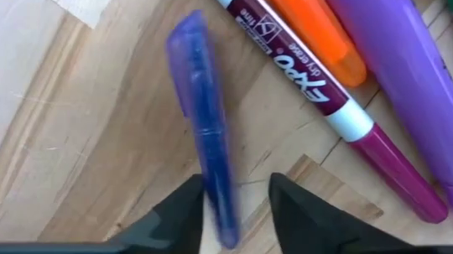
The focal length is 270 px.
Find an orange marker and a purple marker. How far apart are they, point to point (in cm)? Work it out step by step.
Orange marker: at (301, 6), depth ≈ 7.5 cm
Purple marker: at (377, 12), depth ≈ 7.3 cm
Difference in the image plane ≈ 2.0 cm
Depth difference = 7.5 - 7.3 = 0.2 cm
Straight-line distance = √(difference in the image plane² + depth difference²) = √(2.0² + 0.2²) = 2.0 cm
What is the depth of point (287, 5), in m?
0.075
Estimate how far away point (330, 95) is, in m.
0.081
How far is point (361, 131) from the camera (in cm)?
8.6
